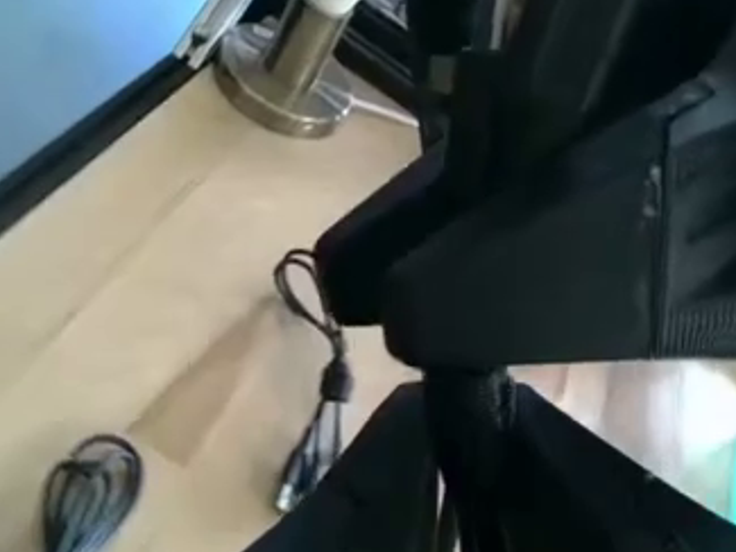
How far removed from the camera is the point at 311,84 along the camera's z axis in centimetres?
51.6

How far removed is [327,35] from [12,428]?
30.7 cm

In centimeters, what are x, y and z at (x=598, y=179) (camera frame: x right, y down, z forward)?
(2.8, -1.2, 8.8)

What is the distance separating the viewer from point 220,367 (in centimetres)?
37.3

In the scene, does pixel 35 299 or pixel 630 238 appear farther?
pixel 35 299

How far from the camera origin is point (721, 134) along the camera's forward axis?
0.299ft

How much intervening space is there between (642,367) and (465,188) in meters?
0.487

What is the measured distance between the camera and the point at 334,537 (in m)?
0.062

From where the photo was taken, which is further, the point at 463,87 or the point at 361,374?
the point at 361,374

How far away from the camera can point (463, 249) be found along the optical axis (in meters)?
0.085

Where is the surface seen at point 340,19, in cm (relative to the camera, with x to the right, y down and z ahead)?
(-1.7, -16.5, 47.5)

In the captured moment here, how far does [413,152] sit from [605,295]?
47.4 cm

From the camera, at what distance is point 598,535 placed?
6.2cm

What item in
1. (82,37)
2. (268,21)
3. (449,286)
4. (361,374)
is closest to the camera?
(449,286)

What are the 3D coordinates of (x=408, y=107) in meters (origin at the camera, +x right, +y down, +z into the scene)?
(0.033, -0.134, 0.584)

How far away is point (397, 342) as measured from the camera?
0.284ft

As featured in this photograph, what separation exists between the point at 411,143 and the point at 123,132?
0.218m

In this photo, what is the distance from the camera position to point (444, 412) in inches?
3.51

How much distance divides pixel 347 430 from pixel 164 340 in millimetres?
104

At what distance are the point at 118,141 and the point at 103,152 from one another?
0.014 meters

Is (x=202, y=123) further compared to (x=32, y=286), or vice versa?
(x=202, y=123)

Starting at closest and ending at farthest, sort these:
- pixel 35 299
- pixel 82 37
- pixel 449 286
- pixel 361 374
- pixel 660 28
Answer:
1. pixel 449 286
2. pixel 660 28
3. pixel 35 299
4. pixel 361 374
5. pixel 82 37

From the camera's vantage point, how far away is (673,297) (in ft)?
0.323
